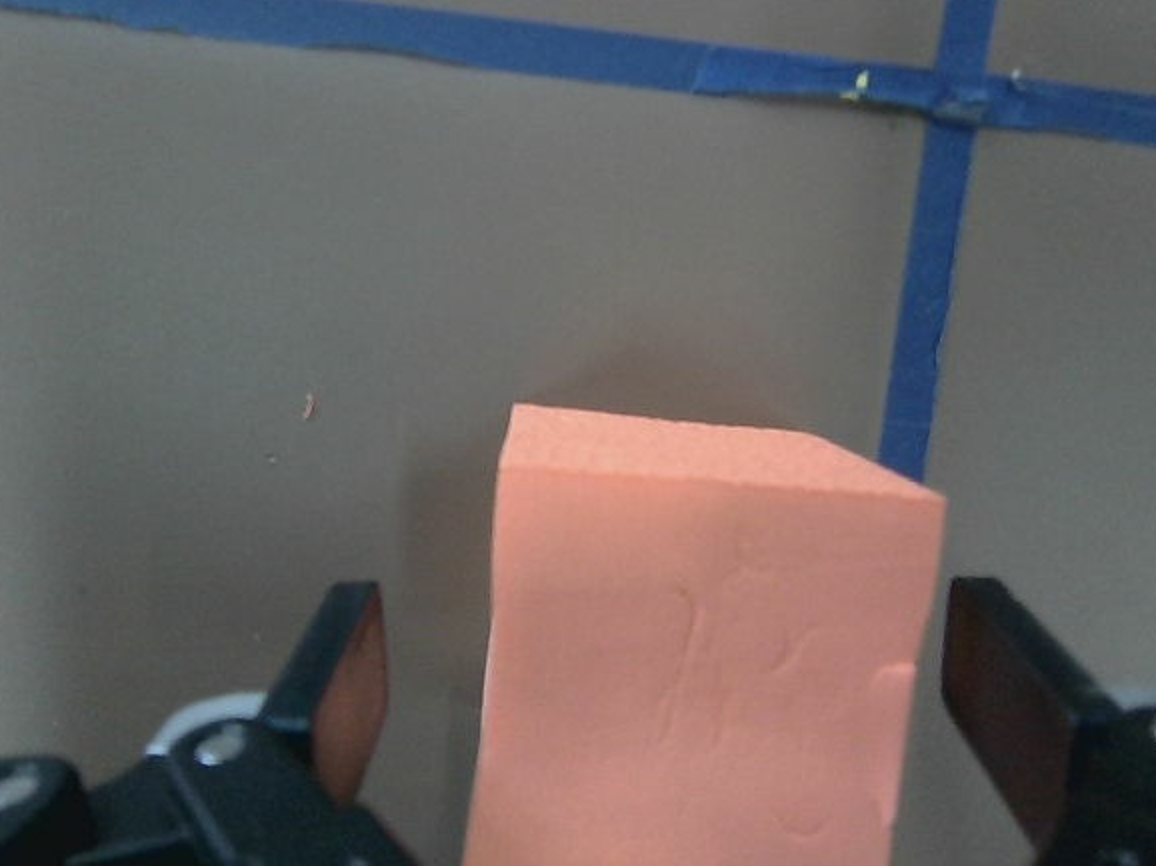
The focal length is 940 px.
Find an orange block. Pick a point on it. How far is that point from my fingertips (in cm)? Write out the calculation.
Where the fingertips would meet: pixel (661, 610), depth ≈ 15.9 cm
Orange block: pixel (713, 591), depth ≈ 12.5 cm
Forward = object depth - fingertip depth = 12.5 - 15.9 = -3.4 cm
Right of the fingertips ≈ 0.4 cm
Down from the fingertips ≈ -1.1 cm
Distance = sqrt(forward^2 + right^2 + down^2) = sqrt((-3.4)^2 + 0.4^2 + (-1.1)^2) = 3.6 cm
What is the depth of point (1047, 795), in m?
0.111
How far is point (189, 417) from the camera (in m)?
0.178
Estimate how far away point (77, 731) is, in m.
0.183
